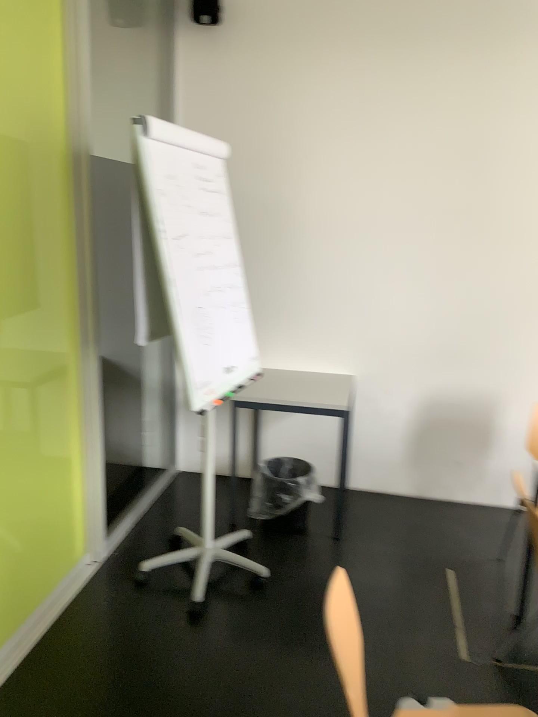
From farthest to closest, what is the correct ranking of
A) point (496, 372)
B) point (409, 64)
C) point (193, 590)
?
point (496, 372) > point (409, 64) > point (193, 590)

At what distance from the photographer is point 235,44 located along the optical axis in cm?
325

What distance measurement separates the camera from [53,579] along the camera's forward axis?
2.49 metres

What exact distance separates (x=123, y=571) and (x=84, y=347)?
1050 mm

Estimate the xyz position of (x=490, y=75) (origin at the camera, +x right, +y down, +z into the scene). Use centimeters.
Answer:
(113, -140, 304)

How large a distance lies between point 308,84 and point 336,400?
171 cm

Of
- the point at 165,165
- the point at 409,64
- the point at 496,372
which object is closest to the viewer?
the point at 165,165

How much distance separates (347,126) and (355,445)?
71.7 inches

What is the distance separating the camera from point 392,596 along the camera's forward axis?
2623 mm

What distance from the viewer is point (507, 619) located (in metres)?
2.47

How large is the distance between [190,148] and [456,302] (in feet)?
5.74

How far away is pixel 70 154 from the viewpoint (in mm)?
2375

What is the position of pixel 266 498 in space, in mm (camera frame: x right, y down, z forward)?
(-9, 779, 3143)

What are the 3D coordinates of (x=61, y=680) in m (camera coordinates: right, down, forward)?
(-0.72, 1.16, 2.09)

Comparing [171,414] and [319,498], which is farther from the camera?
[171,414]

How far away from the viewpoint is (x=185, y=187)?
2.33 metres

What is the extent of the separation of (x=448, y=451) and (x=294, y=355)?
3.48ft

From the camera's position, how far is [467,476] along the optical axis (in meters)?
3.51

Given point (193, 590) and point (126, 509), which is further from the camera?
point (126, 509)

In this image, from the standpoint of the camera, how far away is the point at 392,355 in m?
3.44

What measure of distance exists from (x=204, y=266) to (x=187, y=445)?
1.74 metres

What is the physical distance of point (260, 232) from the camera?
3447 millimetres
